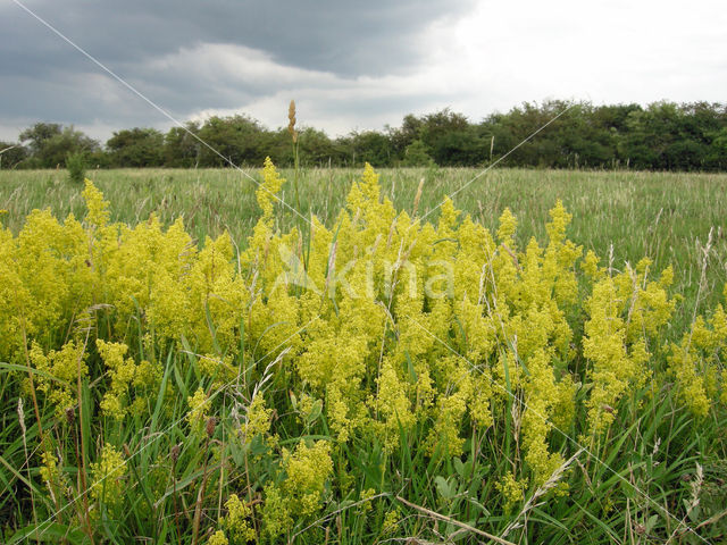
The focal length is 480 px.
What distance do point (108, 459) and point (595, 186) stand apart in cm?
1176

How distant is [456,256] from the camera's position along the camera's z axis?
3.74 meters

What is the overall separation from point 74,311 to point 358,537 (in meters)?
1.92

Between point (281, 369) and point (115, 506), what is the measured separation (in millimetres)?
877

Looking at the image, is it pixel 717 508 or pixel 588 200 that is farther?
pixel 588 200

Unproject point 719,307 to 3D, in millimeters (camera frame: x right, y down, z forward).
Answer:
(1939, 189, 2594)

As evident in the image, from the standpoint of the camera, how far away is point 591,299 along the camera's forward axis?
114 inches

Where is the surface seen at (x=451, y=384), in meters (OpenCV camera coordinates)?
(0.41, 0.52, 2.21)

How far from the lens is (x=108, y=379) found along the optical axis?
2.51m

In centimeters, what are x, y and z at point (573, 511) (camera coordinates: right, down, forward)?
(83, 95, 189)

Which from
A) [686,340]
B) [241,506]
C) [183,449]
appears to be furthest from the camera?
[686,340]

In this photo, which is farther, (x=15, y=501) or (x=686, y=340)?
(x=686, y=340)

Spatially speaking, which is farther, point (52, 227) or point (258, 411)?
point (52, 227)

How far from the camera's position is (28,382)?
6.93 ft

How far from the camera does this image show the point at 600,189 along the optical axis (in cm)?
1067

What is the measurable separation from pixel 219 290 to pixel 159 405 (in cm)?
61

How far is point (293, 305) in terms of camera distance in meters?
2.43

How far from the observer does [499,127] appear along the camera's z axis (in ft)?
134

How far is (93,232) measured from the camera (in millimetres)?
3141

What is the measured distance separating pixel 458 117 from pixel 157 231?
5297cm

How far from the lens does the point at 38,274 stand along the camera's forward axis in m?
2.57

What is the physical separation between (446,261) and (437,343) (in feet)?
2.40

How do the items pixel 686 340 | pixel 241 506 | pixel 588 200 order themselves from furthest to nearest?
pixel 588 200, pixel 686 340, pixel 241 506
